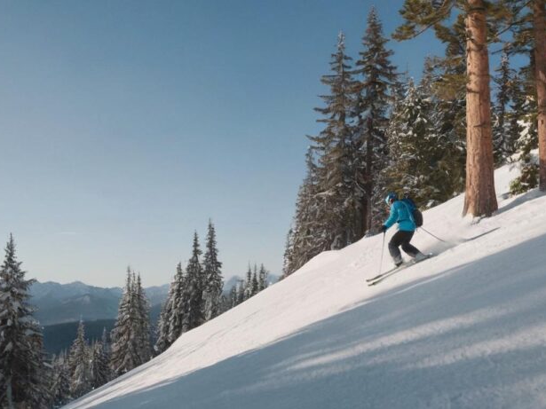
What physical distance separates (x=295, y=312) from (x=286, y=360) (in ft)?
13.9

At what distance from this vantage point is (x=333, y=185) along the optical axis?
27.5 m

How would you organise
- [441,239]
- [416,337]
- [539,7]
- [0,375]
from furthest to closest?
[0,375] → [539,7] → [441,239] → [416,337]

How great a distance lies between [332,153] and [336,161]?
2.37 feet

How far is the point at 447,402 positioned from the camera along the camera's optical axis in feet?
8.73

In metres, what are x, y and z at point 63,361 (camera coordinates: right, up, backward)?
(-42.57, -31.93, -71.10)

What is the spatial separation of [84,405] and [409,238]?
1098 cm

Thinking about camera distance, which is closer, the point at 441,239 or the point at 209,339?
the point at 441,239

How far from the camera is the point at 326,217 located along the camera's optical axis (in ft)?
93.6

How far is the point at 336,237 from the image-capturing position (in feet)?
97.7

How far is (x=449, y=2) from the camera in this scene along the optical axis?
34.6 ft

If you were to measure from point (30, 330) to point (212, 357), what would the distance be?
18.4 metres

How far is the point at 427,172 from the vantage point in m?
23.5

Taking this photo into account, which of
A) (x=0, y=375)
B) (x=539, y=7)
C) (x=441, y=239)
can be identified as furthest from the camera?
(x=0, y=375)

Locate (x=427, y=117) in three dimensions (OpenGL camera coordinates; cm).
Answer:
(1011, 570, -2384)

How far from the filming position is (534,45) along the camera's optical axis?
11721 millimetres

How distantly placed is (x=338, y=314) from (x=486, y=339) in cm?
323

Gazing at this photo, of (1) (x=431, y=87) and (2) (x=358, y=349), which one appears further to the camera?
(1) (x=431, y=87)

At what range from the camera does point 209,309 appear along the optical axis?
52.0m

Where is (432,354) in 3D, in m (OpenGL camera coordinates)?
(1.51, -1.42, -3.43)

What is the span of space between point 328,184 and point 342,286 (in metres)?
18.4

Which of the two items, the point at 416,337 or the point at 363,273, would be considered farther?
the point at 363,273

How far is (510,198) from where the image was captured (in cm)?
1227
